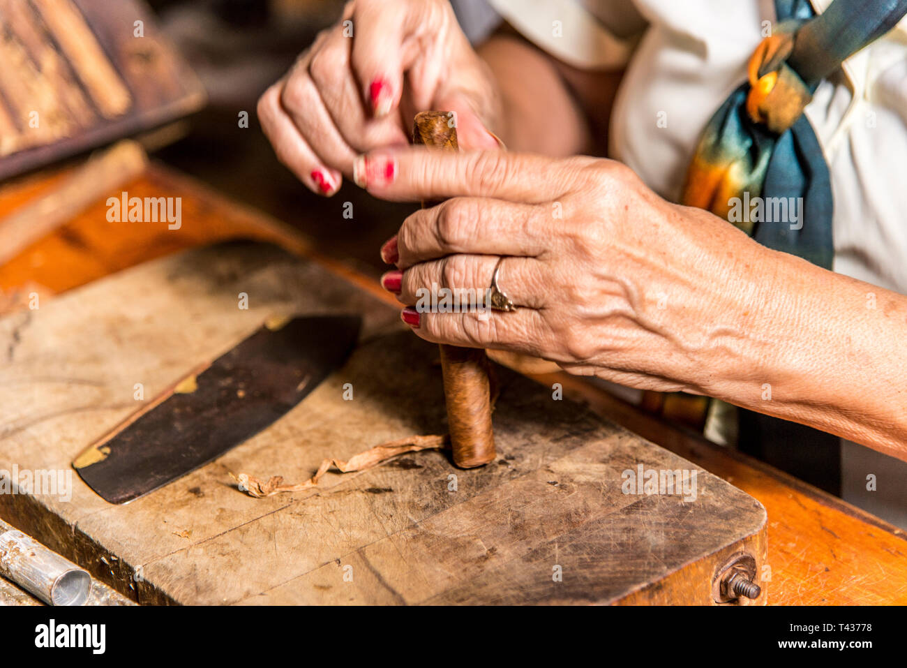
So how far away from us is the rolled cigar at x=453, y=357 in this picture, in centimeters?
Roughly 50.8 centimeters.
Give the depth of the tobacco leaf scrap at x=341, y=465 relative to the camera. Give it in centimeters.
The depth is 52.0 centimeters.
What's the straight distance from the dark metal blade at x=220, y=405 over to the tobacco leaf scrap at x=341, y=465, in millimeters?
73 millimeters
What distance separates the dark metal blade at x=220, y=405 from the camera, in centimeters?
56.4 centimeters, roughly.
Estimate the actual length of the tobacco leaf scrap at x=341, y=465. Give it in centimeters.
It's 8.3 centimeters long.
